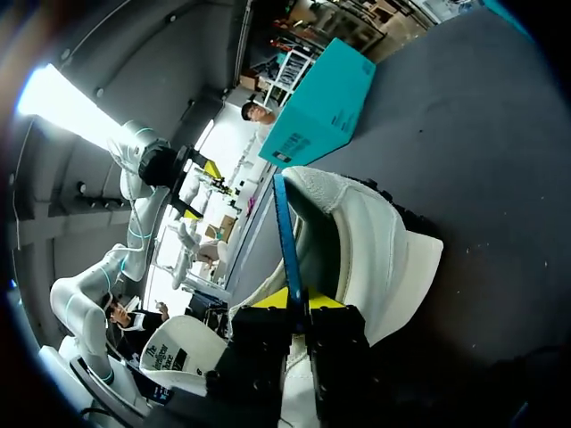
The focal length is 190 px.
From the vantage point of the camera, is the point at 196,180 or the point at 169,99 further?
the point at 169,99

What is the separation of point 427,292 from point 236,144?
16.070 ft

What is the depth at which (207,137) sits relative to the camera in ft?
13.375

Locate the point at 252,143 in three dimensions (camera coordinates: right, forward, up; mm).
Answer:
(-1063, 3924, 1736)

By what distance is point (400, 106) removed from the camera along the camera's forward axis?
217mm

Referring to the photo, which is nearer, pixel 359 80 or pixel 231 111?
pixel 359 80

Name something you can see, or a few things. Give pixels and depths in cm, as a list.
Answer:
- thin insole [285, 242]: 10.2 cm

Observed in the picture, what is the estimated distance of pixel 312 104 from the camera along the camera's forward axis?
11.69 inches

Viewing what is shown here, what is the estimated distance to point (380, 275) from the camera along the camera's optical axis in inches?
4.03

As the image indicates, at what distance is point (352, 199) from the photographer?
4.18 inches

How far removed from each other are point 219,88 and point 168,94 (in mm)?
1743

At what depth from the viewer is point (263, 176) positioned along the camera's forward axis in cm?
174.8

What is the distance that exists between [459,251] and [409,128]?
0.546 ft

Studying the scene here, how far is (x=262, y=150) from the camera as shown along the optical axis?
1.804ft

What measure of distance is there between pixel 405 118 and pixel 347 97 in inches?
6.88

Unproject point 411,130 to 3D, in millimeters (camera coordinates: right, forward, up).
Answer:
(139, 183, 110)

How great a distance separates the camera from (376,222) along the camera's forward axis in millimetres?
107

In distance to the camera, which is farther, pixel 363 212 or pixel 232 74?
pixel 232 74
